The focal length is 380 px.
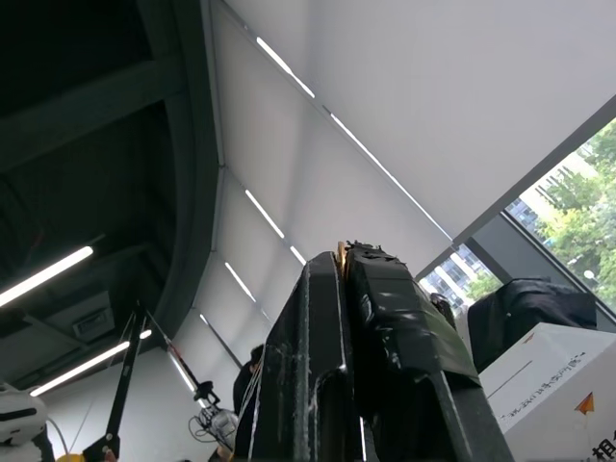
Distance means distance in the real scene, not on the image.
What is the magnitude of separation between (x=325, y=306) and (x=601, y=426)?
0.827ft

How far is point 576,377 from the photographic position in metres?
0.232

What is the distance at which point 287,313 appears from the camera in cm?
7.4

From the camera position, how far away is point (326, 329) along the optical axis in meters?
0.064

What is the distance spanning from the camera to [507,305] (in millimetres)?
845

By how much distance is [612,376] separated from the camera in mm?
227

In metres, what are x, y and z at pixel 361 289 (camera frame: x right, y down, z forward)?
(0.012, 0.011, 0.073)

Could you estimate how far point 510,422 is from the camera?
24.1 centimetres

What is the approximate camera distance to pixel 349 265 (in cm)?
8.4

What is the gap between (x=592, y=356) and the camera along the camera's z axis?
23.5cm

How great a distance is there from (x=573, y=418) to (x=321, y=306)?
24.7cm

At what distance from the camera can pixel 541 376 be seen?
25.9cm

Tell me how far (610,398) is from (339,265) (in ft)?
0.789

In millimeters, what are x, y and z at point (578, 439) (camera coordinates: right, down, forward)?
(165, 123, 224)

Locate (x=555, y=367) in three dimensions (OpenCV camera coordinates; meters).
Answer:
(0.173, 0.092, 0.255)
